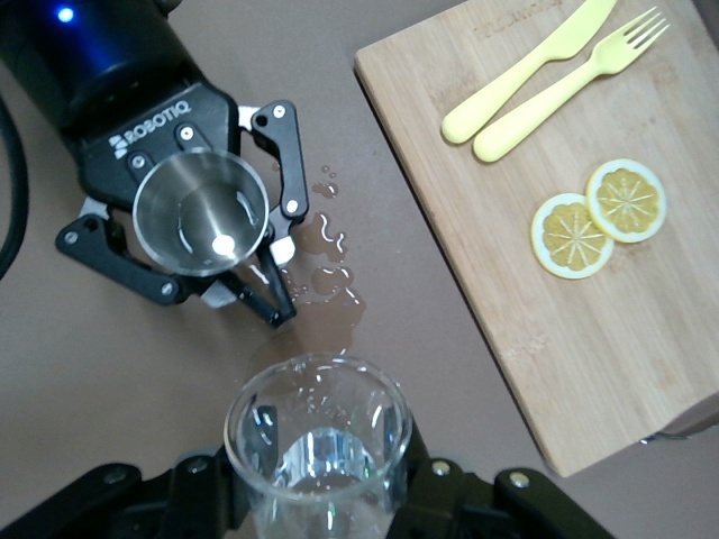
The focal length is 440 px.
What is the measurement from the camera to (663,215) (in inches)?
11.65

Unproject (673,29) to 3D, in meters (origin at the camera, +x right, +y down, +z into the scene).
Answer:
(0.220, -0.172, 0.306)

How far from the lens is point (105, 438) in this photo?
0.303 m

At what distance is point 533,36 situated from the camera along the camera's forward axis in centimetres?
30.2

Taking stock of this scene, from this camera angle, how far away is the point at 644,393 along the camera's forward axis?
11.62 inches

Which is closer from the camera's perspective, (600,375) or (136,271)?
(136,271)

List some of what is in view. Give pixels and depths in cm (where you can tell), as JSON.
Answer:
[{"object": "jigger", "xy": [203, 213], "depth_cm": 17.7}, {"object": "glass cup", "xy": [320, 444]}]

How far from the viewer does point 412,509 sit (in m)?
0.090

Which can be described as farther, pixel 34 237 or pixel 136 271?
pixel 34 237

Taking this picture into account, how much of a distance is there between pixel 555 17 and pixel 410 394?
0.285 meters

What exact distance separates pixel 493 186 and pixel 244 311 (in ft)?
0.638

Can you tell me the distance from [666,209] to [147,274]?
0.328m

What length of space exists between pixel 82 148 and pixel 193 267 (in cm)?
7.1

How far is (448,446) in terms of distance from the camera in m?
0.308

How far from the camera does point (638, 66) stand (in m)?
0.304

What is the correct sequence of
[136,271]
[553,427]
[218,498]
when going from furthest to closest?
[553,427], [136,271], [218,498]

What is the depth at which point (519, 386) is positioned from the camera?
29.4 cm

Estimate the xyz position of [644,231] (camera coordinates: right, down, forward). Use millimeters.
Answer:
(192, -27, 293)
